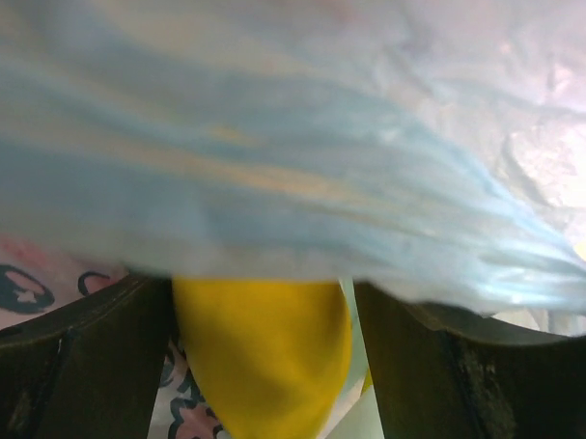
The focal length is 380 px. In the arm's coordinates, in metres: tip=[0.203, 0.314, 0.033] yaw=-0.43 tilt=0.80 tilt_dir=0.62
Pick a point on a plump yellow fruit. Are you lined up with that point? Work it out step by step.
Plump yellow fruit: pixel (267, 344)
Spot straight below the gripper: (264, 259)
Error right in the image ≈ -0.010 m
Error up in the image ≈ -0.022 m
Image right, in the arm's axes = (cos(yaw), sin(yaw)) = (cos(-0.43), sin(-0.43)) = (0.909, -0.417)
Image up, in the arm's axes = (-sin(yaw), cos(yaw)) = (0.417, 0.909)
Move = error right × image right + error up × image up = -0.010 × (0.909, -0.417) + (-0.022) × (0.417, 0.909) = (-0.018, -0.016) m
Target = tip + move = (0.203, 0.314) + (-0.018, -0.016) = (0.185, 0.298) m
Distance to move = √((-0.018)² + (-0.016)²) = 0.024 m
Lined up (within 0.02 m)? 0.024 ≥ 0.02, so no
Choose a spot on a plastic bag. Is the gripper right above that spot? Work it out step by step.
Plastic bag: pixel (241, 125)
Spot straight below the gripper: (264, 259)
Error right in the image ≈ -0.002 m
Error up in the image ≈ 0.052 m
Image right, in the arm's axes = (cos(yaw), sin(yaw)) = (cos(-0.43), sin(-0.43)) = (0.909, -0.417)
Image up, in the arm's axes = (-sin(yaw), cos(yaw)) = (0.417, 0.909)
Move = error right × image right + error up × image up = -0.002 × (0.909, -0.417) + 0.052 × (0.417, 0.909) = (0.020, 0.048) m
Target = tip + move = (0.203, 0.314) + (0.020, 0.048) = (0.223, 0.362) m
Distance to move = √(0.020² + 0.048²) = 0.052 m
Lined up (within 0.02 m)? 0.052 ≥ 0.02, so no
